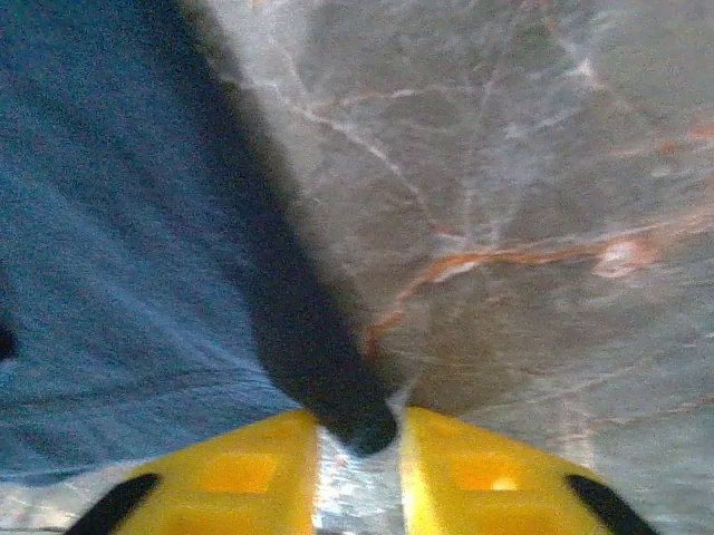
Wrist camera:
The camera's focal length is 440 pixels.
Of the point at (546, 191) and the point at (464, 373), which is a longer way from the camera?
point at (464, 373)
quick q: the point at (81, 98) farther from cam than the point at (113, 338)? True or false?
False
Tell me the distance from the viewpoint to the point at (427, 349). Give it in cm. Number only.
8.1
